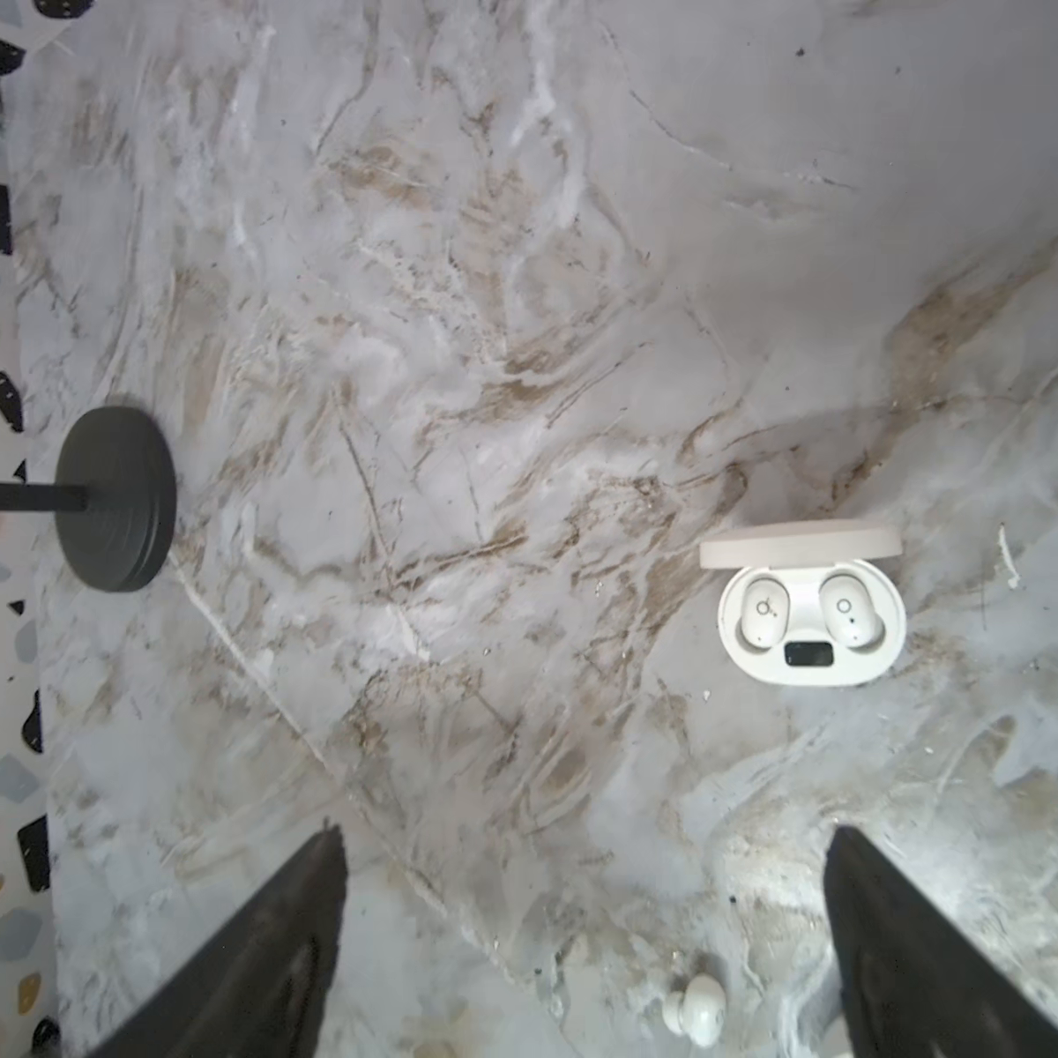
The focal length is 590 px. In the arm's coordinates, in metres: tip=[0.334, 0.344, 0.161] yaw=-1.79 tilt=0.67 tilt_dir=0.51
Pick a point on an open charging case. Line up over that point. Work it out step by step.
Open charging case: pixel (851, 670)
Spot straight below the gripper: (748, 679)
Gap right in the picture: about 0.034 m
Gap up in the picture: about 0.005 m
Picture right, in the arm's axes = (cos(yaw), sin(yaw)) = (cos(-1.79), sin(-1.79)) = (-0.217, -0.976)
Picture up, in the arm's axes = (-sin(yaw), cos(yaw)) = (0.976, -0.217)
Move = gap right * picture right + gap up * picture up = 0.034 * (-0.217, -0.976) + 0.005 * (0.976, -0.217) = (-0.002, -0.034) m
Goal = tip + move = (0.334, 0.344) + (-0.002, -0.034) = (0.332, 0.310) m
Length of the move = sqrt((-0.002)^2 + (-0.034)^2) = 0.034 m
Lined up to begin with (within 0.02 m)? 0.034 >= 0.02, so no
